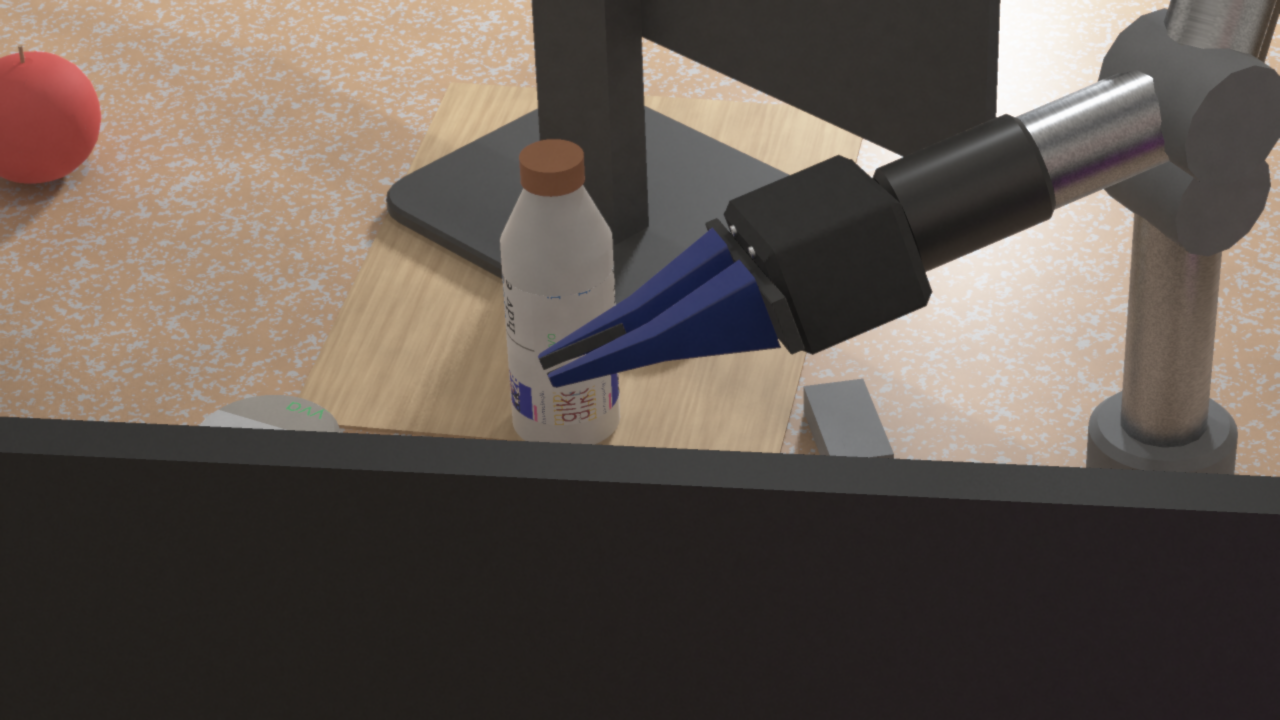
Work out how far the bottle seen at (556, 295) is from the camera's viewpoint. 4.8 ft
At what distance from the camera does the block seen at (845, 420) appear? 4.9 ft
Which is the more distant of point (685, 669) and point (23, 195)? point (23, 195)
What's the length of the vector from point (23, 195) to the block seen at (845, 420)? 1.7 ft
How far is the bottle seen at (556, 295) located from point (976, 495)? 1.6 ft
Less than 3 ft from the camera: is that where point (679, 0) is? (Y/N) N
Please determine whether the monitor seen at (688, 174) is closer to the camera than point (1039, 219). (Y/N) N
